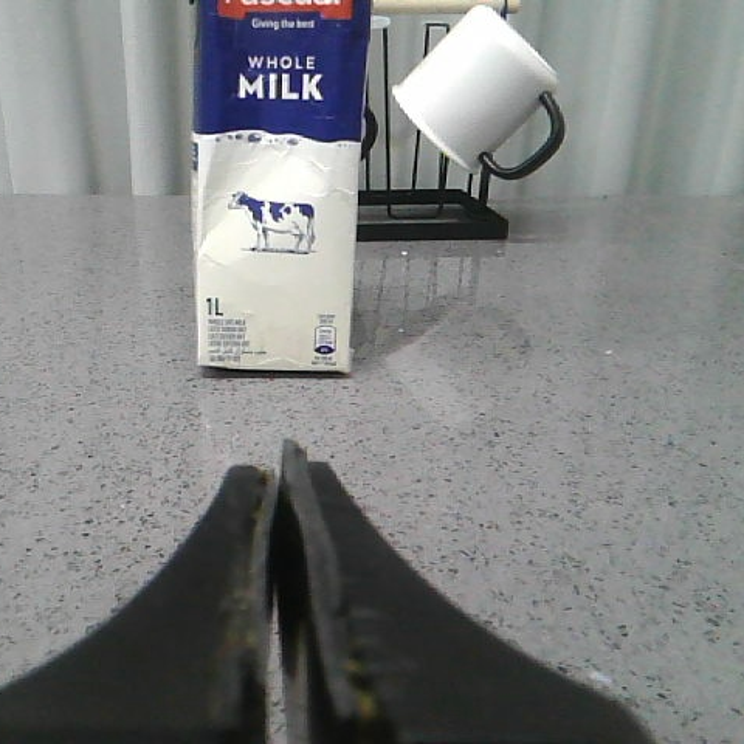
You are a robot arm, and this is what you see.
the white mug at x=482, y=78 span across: 11.1 cm
